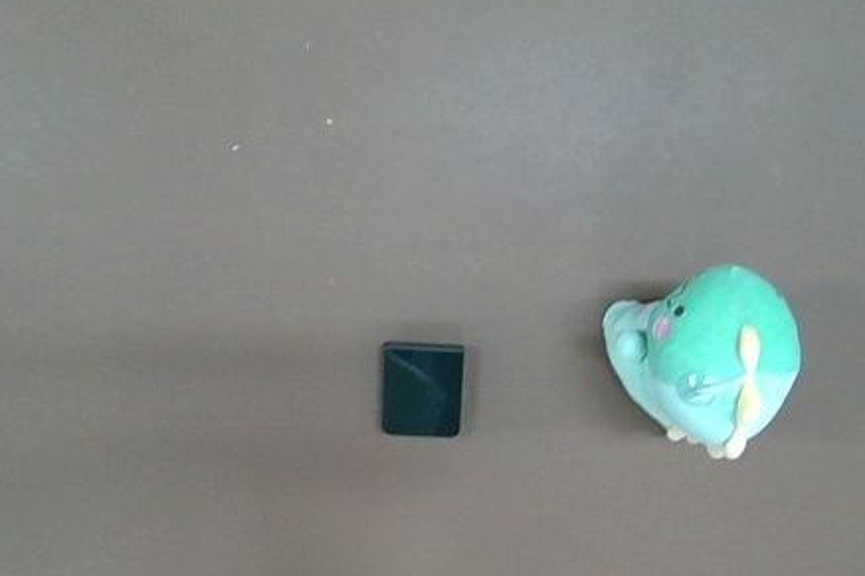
Seen from the camera, the black phone lies at a depth of 68.3 centimeters.
The black phone has a width of 7.0 centimeters.
The green plush dinosaur lies at roughly 50.9 centimeters from the camera.
